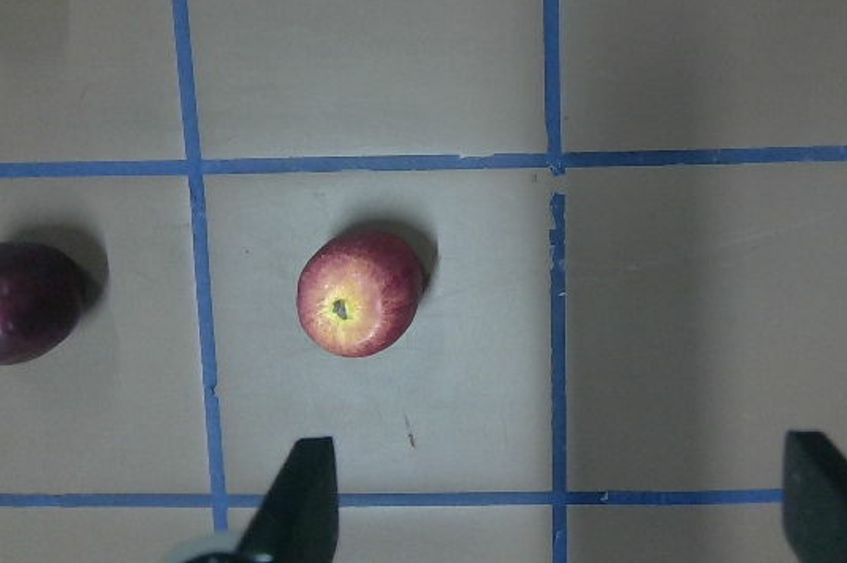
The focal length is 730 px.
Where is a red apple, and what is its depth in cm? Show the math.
Pixel: (360, 294)
Opposite edges: (313, 339), (408, 244)
Apparent span = √((408 − 313)² + (339 − 244)²) = 134 px
Physical span ≈ 8.1 cm
Distance = focal length × physical span ÷ apparent span = 730 × 8.1 ÷ 134 = 44.1 cm
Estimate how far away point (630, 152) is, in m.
0.48
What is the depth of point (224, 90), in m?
0.48
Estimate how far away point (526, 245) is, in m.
0.49
